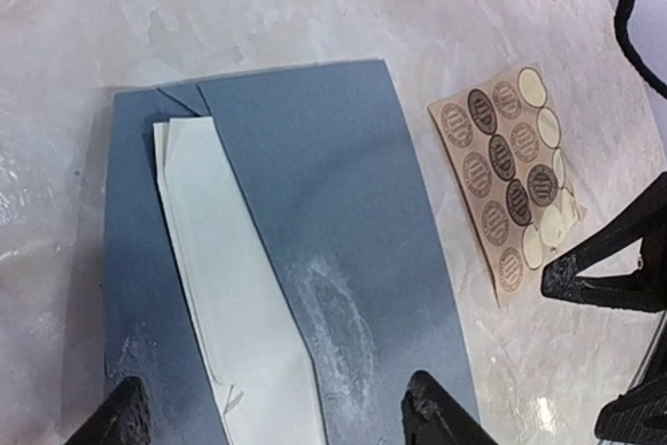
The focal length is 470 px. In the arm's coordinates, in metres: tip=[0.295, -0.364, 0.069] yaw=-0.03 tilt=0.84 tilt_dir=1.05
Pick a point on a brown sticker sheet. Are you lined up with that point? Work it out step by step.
Brown sticker sheet: at (500, 128)
Going straight down, the gripper lands at: (191, 361)
Gap right in the picture ≈ 0.181 m
Gap up in the picture ≈ 0.107 m
Picture right, in the arm's axes = (cos(yaw), sin(yaw)) = (cos(-0.03), sin(-0.03)) = (1.000, -0.030)
Picture up, in the arm's axes = (-sin(yaw), cos(yaw)) = (0.030, 1.000)
Move = gap right × picture right + gap up × picture up = 0.181 × (1.000, -0.030) + 0.107 × (0.030, 1.000) = (0.184, 0.102) m
New position = tip + move = (0.295, -0.364) + (0.184, 0.102) = (0.479, -0.262) m
Distance to move = √(0.184² + 0.102²) = 0.210 m
Lined up (within 0.02 m)? 0.210 ≥ 0.02, so no
